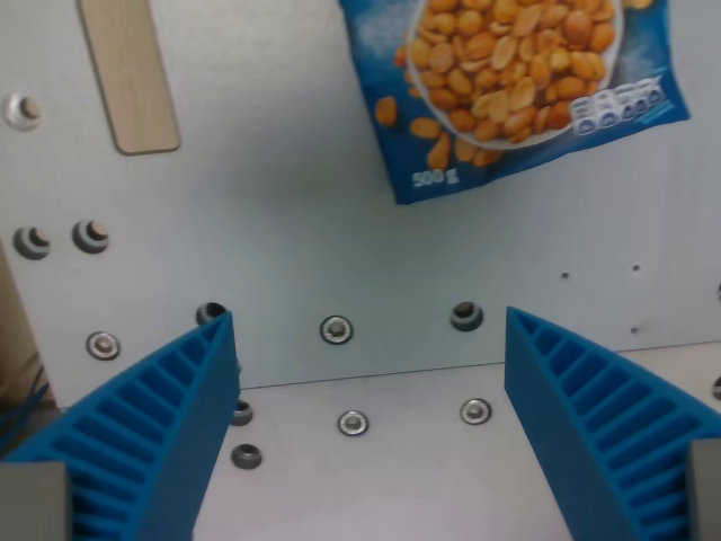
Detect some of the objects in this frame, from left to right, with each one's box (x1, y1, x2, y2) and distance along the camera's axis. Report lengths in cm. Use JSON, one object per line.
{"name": "wooden strip", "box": [79, 0, 180, 154], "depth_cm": 30.6}
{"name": "blue peanut bag", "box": [340, 0, 689, 204], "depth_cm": 29.5}

